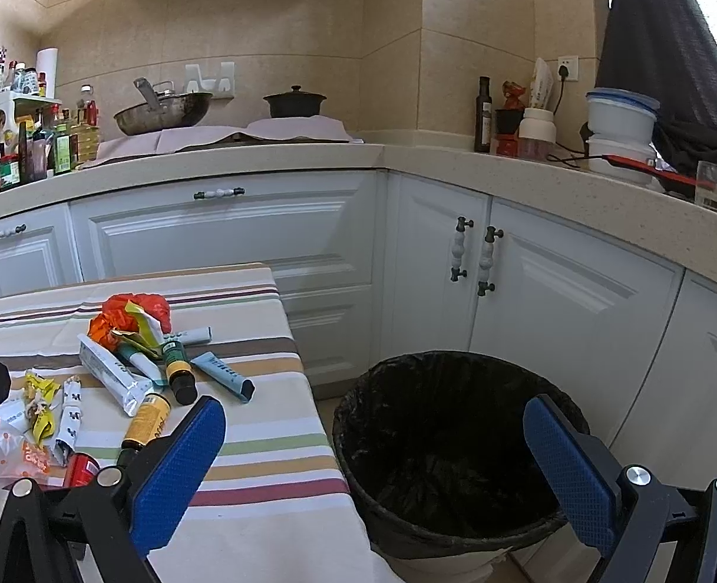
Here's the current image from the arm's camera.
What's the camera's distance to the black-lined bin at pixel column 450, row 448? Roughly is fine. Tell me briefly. Estimated at 0.46 metres.
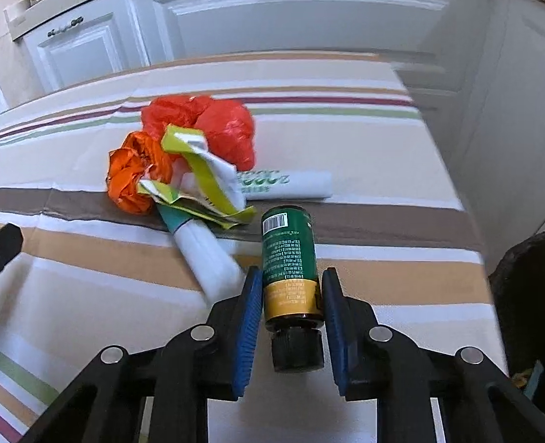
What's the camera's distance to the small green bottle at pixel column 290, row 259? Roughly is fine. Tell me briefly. Estimated at 0.12 metres.
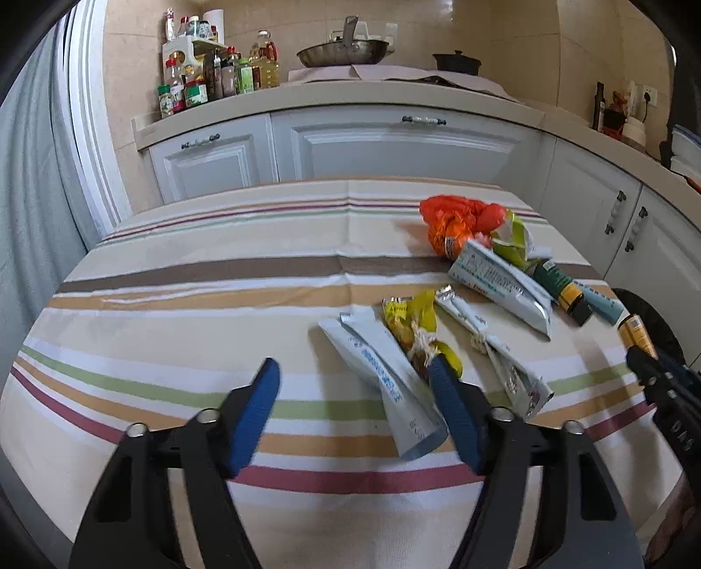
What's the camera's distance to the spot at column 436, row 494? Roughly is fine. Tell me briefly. Estimated at 0.10 metres.
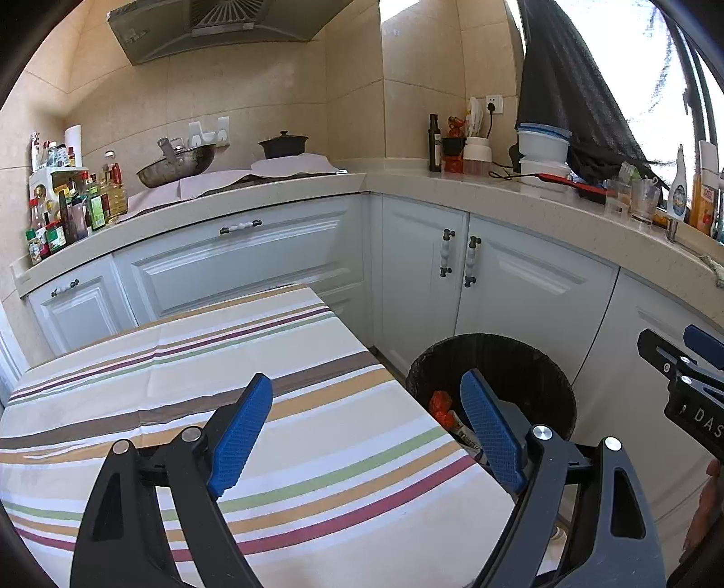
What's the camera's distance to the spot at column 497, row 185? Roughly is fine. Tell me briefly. Estimated at 0.52 metres.
